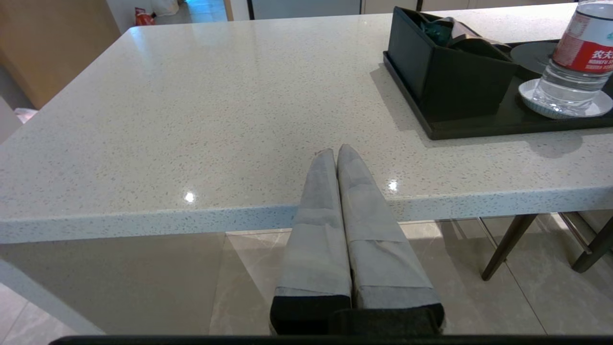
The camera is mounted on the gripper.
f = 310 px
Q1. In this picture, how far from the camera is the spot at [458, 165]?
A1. Its depth is about 345 millimetres.

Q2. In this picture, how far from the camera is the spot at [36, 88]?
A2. Its depth is about 1599 millimetres.

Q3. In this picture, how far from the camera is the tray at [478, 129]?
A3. Its depth is about 371 millimetres.

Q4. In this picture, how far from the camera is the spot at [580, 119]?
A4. Its depth is about 374 millimetres.

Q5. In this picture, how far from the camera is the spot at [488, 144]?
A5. Its depth is about 364 millimetres.

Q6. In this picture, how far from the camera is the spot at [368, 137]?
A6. Its depth is about 386 millimetres.

